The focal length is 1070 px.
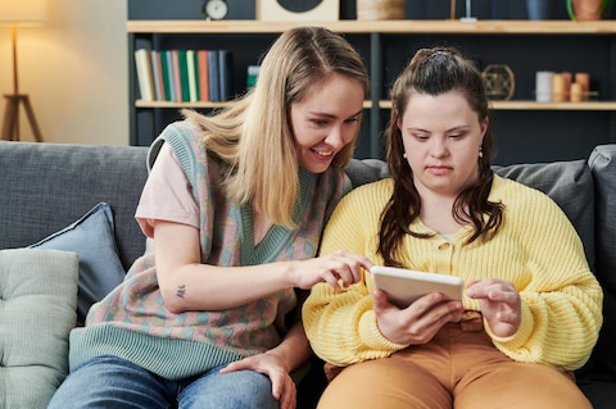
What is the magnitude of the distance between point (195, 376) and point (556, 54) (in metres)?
3.61

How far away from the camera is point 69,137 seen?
5759 millimetres

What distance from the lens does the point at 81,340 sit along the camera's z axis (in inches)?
75.7

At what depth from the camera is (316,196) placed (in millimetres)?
2072

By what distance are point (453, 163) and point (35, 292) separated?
82 centimetres

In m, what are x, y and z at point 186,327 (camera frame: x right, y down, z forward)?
(-0.22, 0.22, 1.90)

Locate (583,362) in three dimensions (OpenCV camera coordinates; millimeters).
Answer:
(481, 276, 1869)

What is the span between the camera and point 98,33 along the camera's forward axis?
562 cm

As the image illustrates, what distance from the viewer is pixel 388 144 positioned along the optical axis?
6.88 feet

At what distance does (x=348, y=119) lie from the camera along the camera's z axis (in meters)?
1.96

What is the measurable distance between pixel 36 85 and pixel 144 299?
13.1ft

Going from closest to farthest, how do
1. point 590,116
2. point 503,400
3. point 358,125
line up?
point 503,400, point 358,125, point 590,116

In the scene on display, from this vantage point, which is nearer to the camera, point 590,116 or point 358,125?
point 358,125

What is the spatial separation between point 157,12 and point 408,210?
11.7 feet

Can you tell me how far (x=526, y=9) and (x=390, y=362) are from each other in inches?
140

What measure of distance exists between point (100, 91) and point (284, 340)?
12.9ft

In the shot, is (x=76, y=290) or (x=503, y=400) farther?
(x=76, y=290)

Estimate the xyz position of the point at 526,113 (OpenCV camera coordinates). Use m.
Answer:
(1.04, -0.44, 5.09)

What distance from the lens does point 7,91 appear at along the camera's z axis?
18.8 ft

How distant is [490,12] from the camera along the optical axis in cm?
506

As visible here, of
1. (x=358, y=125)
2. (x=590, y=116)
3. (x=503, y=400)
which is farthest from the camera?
(x=590, y=116)

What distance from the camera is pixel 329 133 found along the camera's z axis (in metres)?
1.94

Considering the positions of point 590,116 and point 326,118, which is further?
point 590,116
